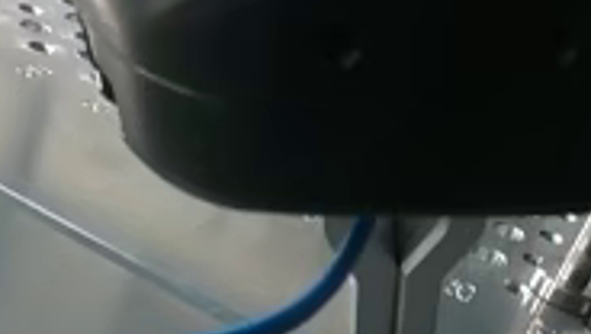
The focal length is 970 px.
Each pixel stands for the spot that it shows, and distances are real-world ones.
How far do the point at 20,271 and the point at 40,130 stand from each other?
5.9 cm

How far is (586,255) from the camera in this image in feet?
0.736

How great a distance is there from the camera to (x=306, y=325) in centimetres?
18.3

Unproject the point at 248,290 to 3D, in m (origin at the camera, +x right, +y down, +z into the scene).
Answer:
(-0.009, 0.024, 0.189)

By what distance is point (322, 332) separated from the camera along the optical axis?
0.600 feet

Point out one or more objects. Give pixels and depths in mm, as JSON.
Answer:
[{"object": "thin upright post", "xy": [576, 284], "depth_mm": 227}]

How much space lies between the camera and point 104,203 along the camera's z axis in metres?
0.202

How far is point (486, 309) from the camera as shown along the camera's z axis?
0.695 feet

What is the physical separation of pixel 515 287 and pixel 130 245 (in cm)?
9.4

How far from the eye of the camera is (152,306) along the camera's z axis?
17.3cm

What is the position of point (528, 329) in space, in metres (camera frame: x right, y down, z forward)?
(0.051, 0.035, 0.210)

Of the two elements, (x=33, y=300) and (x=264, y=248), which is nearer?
(x=33, y=300)

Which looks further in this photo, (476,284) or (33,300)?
(476,284)

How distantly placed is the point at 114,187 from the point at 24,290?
0.048m

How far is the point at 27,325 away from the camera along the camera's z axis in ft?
0.515

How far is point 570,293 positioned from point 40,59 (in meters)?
0.147

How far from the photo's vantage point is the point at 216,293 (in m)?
0.183
